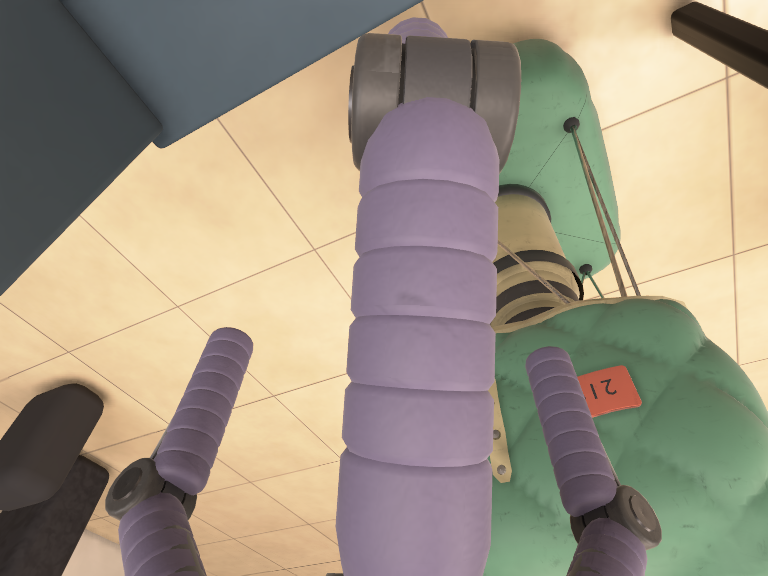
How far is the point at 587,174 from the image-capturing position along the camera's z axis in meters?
0.707

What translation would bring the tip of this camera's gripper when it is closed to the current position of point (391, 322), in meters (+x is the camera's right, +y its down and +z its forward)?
(-0.003, 0.006, -0.092)

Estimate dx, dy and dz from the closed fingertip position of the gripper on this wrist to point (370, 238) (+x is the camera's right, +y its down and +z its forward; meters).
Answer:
(-0.005, -0.002, -0.089)

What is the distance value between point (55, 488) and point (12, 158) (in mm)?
1541

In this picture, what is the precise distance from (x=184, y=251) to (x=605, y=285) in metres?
1.184

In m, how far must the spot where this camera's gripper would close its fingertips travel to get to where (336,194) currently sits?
1.060

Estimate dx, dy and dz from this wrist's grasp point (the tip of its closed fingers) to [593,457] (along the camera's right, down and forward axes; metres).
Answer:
(0.049, 0.045, -0.014)

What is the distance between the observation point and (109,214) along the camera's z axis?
1221 millimetres

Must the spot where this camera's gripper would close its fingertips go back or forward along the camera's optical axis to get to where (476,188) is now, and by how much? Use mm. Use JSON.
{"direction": "back", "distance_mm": 89}

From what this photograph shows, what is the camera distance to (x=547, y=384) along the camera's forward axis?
135mm

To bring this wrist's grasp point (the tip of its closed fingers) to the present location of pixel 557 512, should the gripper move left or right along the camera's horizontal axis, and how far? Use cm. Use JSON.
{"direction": "right", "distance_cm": 13.8}

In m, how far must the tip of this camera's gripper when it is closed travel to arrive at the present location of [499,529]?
0.341

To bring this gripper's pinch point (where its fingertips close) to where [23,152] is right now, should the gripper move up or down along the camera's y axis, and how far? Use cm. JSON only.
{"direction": "up", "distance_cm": 10.8}

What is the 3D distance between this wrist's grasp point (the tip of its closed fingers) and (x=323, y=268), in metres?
1.198

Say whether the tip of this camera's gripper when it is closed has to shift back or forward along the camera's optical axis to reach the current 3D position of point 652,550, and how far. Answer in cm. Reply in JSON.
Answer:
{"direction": "forward", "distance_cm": 21.8}

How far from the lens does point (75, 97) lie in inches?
17.74

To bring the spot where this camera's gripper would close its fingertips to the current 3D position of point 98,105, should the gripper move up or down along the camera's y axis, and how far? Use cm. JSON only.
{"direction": "up", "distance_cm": 18.3}

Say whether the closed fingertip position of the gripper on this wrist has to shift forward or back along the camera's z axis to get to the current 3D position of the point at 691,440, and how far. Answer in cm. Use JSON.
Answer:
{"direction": "forward", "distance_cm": 23.1}

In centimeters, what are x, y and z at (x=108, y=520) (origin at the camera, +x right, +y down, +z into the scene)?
(-148.1, 125.0, 250.7)

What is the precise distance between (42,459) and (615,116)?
188.2cm
